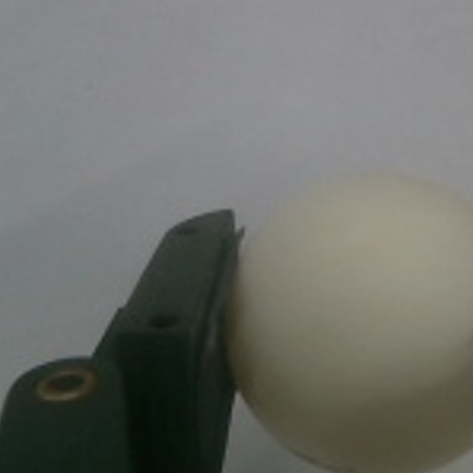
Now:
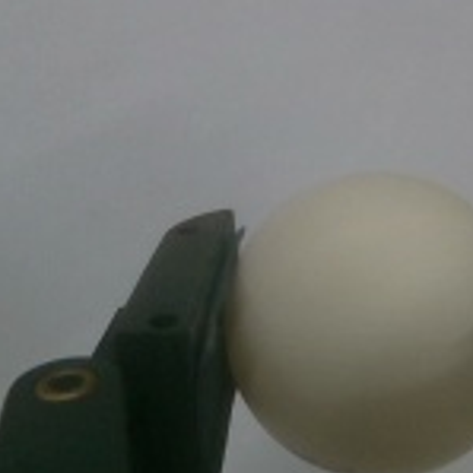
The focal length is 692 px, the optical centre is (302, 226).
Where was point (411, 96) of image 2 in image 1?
[334, 59]
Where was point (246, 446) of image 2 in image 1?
out of view
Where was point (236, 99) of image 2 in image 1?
[94, 55]
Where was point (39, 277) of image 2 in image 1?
out of view
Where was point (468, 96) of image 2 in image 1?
[409, 62]
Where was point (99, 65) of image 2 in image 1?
out of view
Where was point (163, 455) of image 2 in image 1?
on the gripper
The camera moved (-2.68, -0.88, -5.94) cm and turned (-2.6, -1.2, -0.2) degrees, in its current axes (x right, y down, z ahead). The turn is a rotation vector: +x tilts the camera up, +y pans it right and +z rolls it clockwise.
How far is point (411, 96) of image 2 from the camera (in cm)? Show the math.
Match in image 1: (334, 59)
Lens distortion: small
Without the rotation = (334, 59) rotated by (2.6, 1.2, 0.2) degrees = (350, 25)
Shift in y = 25 − 96 = -71 px
Pixels from centre = 25 − 226 = -201 px
Depth = (focal length × move down − pixels from centre × move ahead) / shift = (692 × (-0.88) − (-201) × (-5.94)) / (-71) = (-608.96 − 1193.94) / (-71) = -1802.9 / (-71) = 25.4 cm
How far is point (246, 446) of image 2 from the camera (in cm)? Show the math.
Match in image 1: out of view, so can't triangulate
Depth by eye ≈ 18.8 cm
